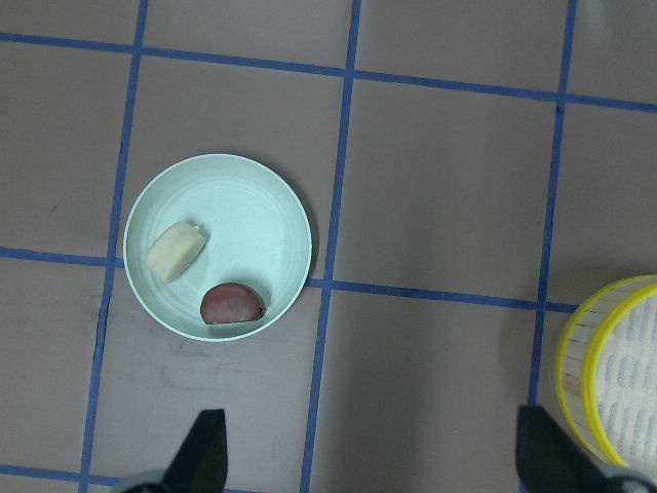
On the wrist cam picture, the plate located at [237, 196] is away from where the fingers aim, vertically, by 7.5 centimeters up.
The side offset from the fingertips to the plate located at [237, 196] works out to 11.8 centimeters to the left.
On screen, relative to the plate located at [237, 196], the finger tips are lower.
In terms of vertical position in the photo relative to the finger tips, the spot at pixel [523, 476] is further down.
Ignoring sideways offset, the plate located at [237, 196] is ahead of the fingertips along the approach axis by 38.4 centimeters.
